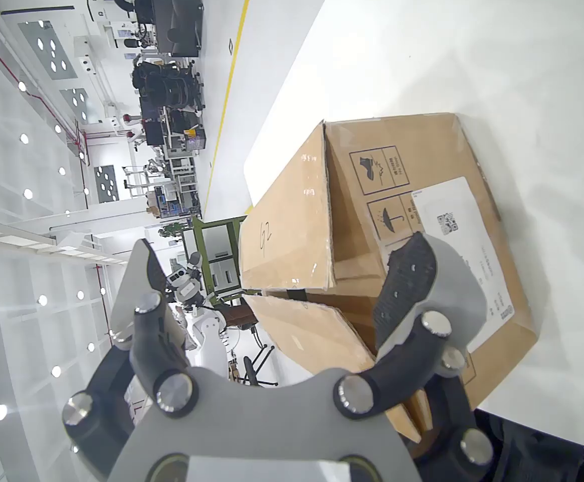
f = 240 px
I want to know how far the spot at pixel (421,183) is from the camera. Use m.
~0.190 m.
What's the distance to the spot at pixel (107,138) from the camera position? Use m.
~5.280 m.
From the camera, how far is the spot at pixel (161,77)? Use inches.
~127.5 in.
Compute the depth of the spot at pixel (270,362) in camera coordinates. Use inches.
~138.4 in.
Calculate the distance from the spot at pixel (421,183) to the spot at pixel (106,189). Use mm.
~7111 mm.
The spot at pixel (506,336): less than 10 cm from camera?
No.
